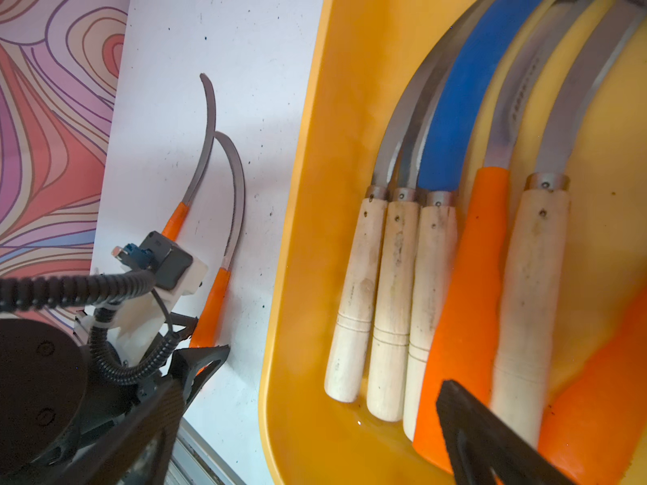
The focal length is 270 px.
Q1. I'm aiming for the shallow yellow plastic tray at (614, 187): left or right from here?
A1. Compared with the jaws, the shallow yellow plastic tray at (614, 187) is off to the right.

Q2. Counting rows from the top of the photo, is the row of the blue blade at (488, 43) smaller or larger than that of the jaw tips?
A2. The row number is smaller for the blue blade at (488, 43).

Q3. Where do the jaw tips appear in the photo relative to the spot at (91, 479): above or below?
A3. In the photo, the jaw tips are above the spot at (91, 479).

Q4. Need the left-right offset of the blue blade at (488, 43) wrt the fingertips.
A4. The off-center distance of the blue blade at (488, 43) from the gripper centerline is 10.5 cm to the right.

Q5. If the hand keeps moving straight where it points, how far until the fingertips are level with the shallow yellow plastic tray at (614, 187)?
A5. Depth-wise, along the approach, the shallow yellow plastic tray at (614, 187) lies in front of the fingers by 7.0 cm.

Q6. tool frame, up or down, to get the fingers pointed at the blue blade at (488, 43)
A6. For pointing at the blue blade at (488, 43), the required vertical shift in the gripper frame is up.

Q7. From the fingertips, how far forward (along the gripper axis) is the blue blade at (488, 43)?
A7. The axial distance from the jaws to the blue blade at (488, 43) is 13.6 cm.

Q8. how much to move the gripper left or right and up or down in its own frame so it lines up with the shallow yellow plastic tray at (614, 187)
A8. Aligning the claw with the shallow yellow plastic tray at (614, 187) in the gripper's own frame takes 14.9 cm to the right and 5.1 cm up.

